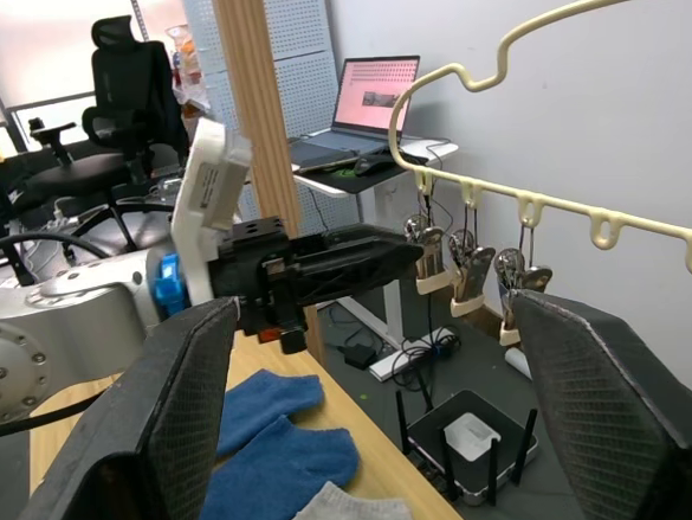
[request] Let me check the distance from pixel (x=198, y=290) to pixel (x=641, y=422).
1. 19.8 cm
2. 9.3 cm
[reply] 1
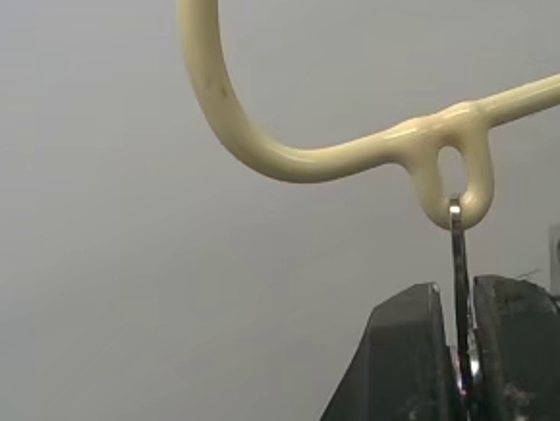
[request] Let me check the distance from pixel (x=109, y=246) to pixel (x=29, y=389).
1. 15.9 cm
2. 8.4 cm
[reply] 1
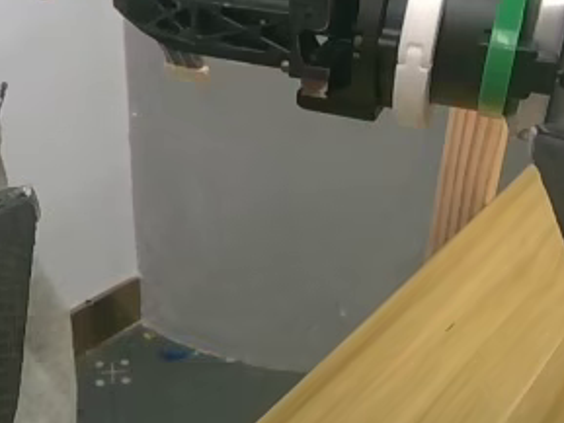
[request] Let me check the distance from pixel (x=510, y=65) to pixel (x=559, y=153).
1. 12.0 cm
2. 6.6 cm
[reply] 1
